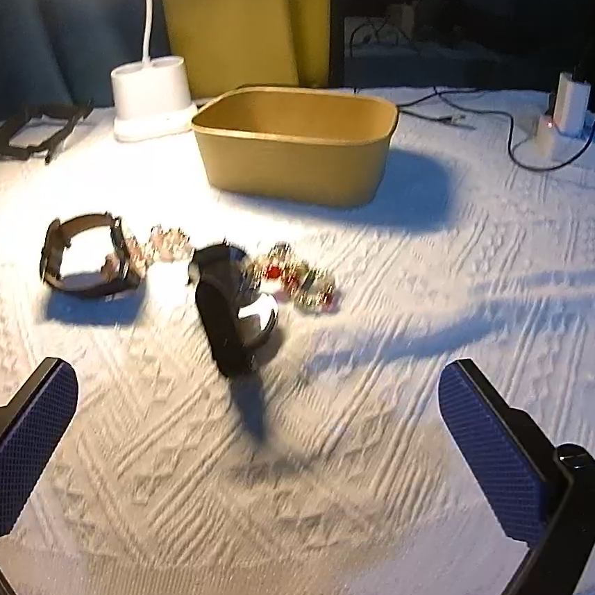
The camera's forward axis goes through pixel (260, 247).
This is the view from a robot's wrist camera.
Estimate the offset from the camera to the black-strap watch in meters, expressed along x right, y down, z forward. (-0.124, 0.010, 0.294)
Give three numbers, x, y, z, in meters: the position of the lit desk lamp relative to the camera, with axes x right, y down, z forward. (-0.130, -0.175, 0.473)
